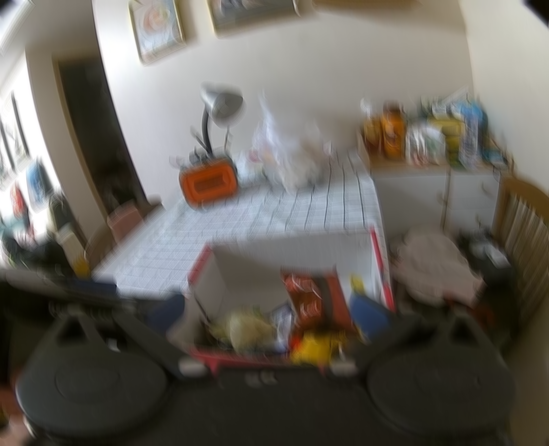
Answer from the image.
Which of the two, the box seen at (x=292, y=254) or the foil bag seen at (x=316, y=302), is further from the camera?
the box
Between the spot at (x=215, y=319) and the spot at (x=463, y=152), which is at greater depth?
the spot at (x=463, y=152)
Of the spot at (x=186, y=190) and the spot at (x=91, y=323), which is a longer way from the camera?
the spot at (x=186, y=190)
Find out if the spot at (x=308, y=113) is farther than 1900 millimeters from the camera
no
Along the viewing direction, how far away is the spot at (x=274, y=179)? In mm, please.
about 806 millimeters
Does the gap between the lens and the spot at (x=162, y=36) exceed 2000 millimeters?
no
